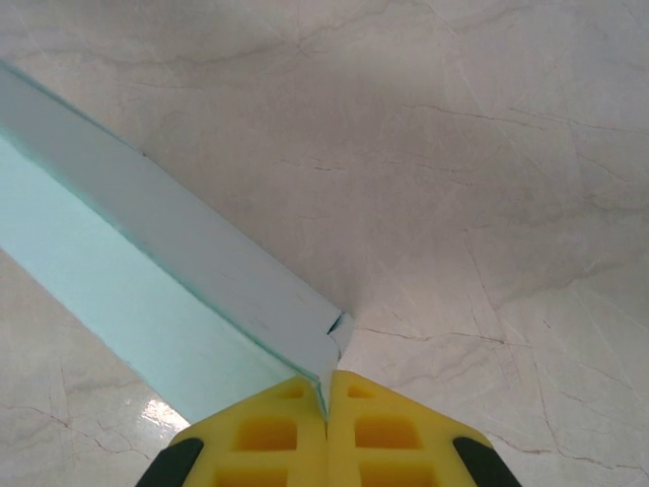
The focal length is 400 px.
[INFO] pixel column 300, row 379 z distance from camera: 8.6cm
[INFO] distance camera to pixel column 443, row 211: 20.5cm
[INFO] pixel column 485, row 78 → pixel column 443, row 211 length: 7.4cm
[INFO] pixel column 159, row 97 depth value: 22.8cm
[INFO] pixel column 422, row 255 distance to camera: 20.4cm
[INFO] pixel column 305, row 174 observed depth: 21.5cm
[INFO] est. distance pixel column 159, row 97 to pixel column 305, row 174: 9.7cm
